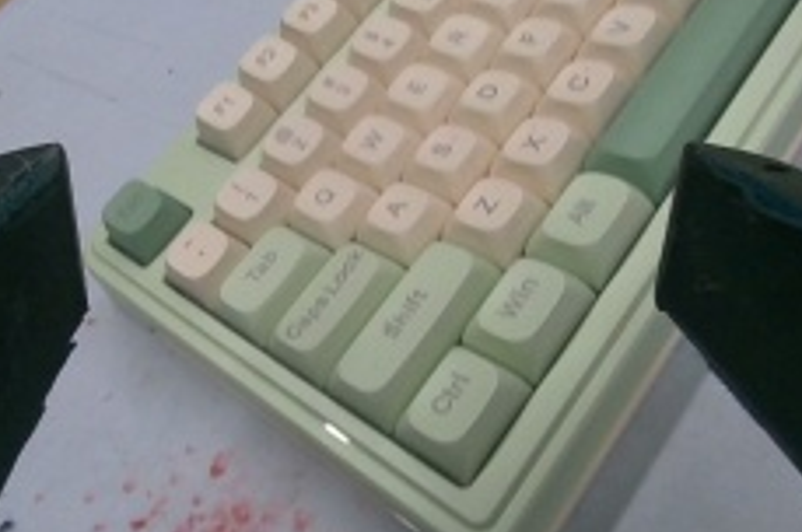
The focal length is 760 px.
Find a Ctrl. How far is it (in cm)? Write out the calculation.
Location: (460, 418)
Edge pixels: (430, 461), (494, 365)
Size in pixels = sqrt((494 - 430)^2 + (461 - 365)^2) = 115 px
True size ≈ 2.1 cm
Distance = focal length * true size / size in pixels = 760 * 2.1 / 115 = 13.9 cm
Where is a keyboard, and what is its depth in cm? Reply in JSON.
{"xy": [597, 1], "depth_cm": 18.8}
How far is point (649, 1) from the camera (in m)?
0.18
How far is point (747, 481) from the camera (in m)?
0.14
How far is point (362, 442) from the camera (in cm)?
15.1
